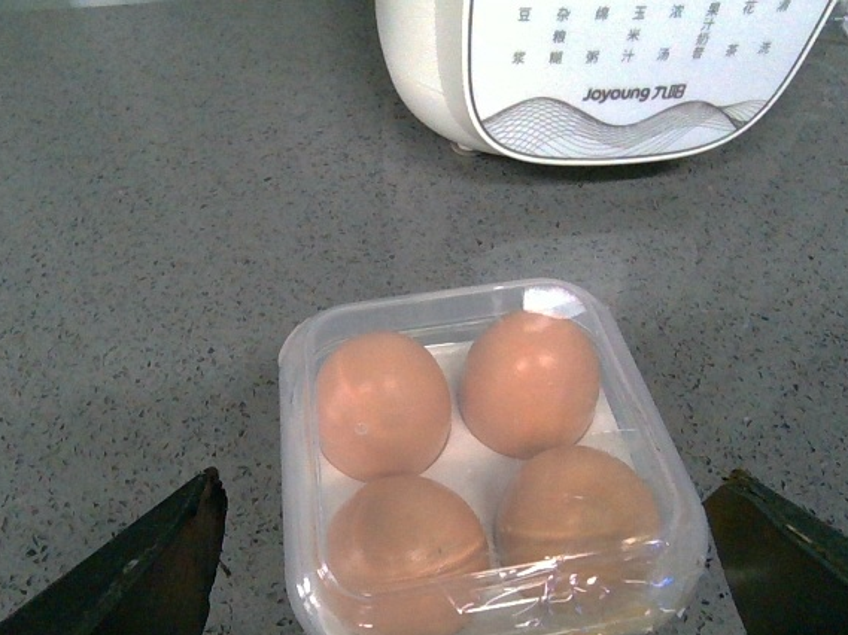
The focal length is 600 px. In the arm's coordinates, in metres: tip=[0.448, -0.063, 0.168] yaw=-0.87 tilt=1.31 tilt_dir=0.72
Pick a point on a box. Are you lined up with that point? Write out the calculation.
Box: at (519, 610)
Going straight down, the gripper lands at: (462, 585)
Gap right in the image ~ 0.013 m
Gap up in the image ~ 0.000 m
Image right, in the arm's axes = (cos(yaw), sin(yaw)) = (cos(-0.87), sin(-0.87)) = (0.645, -0.764)
Image up, in the arm's axes = (-sin(yaw), cos(yaw)) = (0.764, 0.645)
Move = gap right * image right + gap up * image up = 0.013 * (0.645, -0.764) + 0.000 * (0.764, 0.645) = (0.008, -0.010) m
Goal = tip + move = (0.448, -0.063) + (0.008, -0.010) = (0.456, -0.073) m
Distance to move = sqrt(0.008**2 + (-0.010)**2) = 0.013 m
Lined up (within 0.02 m)? 0.013 < 0.02, so yes
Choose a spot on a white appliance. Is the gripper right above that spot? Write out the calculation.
White appliance: at (528, 81)
Going straight down, the gripper lands at: (462, 585)
Gap right in the image ~ 0.036 m
Gap up in the image ~ 0.201 m
Image right, in the arm's axes = (cos(yaw), sin(yaw)) = (cos(-0.87), sin(-0.87)) = (0.645, -0.764)
Image up, in the arm's axes = (-sin(yaw), cos(yaw)) = (0.764, 0.645)
Move = gap right * image right + gap up * image up = 0.036 * (0.645, -0.764) + 0.201 * (0.764, 0.645) = (0.177, 0.102) m
Goal = tip + move = (0.448, -0.063) + (0.177, 0.102) = (0.625, 0.039) m
Distance to move = sqrt(0.177**2 + 0.102**2) = 0.204 m
Lined up (within 0.02 m)? 0.204 >= 0.02, so no
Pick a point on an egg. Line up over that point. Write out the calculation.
Egg: at (528, 394)
Going straight down, the gripper lands at: (462, 585)
Gap right in the image ~ 0.020 m
Gap up in the image ~ 0.051 m
Image right, in the arm's axes = (cos(yaw), sin(yaw)) = (cos(-0.87), sin(-0.87)) = (0.645, -0.764)
Image up, in the arm's axes = (-sin(yaw), cos(yaw)) = (0.764, 0.645)
Move = gap right * image right + gap up * image up = 0.020 * (0.645, -0.764) + 0.051 * (0.764, 0.645) = (0.052, 0.018) m
Goal = tip + move = (0.448, -0.063) + (0.052, 0.018) = (0.500, -0.045) m
Distance to move = sqrt(0.052**2 + 0.018**2) = 0.055 m
Already lined up (within 0.02 m)? 0.055 >= 0.02, so no
